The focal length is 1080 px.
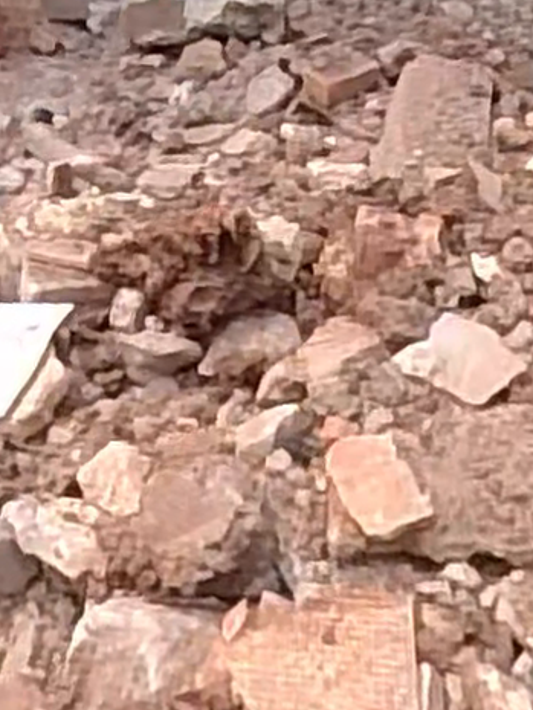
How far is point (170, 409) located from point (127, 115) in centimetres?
63.7

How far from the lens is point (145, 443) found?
1.00m

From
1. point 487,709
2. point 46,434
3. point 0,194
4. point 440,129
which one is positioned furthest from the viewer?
point 0,194

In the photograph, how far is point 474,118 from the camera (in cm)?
128.7

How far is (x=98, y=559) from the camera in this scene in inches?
35.46

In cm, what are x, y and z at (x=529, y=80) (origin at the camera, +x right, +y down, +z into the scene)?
(33.8, -35.4, 139.7)

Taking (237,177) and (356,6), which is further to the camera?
(356,6)

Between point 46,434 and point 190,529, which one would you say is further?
point 46,434

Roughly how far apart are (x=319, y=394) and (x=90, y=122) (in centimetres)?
73.2

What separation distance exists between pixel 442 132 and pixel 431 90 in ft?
0.26

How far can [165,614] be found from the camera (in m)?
0.85

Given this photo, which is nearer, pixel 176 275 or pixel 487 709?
pixel 487 709

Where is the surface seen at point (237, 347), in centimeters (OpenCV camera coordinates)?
(-2.9, -0.9, 106.7)

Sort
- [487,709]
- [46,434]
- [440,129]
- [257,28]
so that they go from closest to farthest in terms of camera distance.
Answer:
[487,709]
[46,434]
[440,129]
[257,28]

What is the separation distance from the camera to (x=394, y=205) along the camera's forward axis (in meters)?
1.07

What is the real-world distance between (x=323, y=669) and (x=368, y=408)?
0.753 feet

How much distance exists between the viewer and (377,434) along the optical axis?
35.42 inches

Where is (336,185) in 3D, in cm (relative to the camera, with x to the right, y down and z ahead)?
(8.2, -19.8, 126.2)

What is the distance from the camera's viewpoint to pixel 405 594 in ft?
2.75

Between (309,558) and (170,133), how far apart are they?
0.74m

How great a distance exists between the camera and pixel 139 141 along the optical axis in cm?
148.5

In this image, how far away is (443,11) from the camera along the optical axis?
159.4 cm

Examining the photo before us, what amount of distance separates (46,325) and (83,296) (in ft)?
0.25
